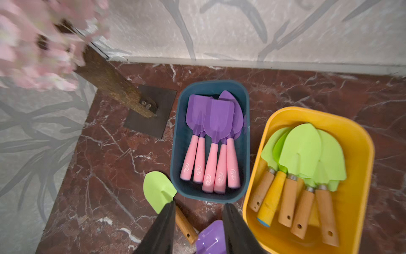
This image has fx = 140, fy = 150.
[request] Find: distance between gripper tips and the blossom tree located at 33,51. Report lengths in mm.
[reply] 217 mm
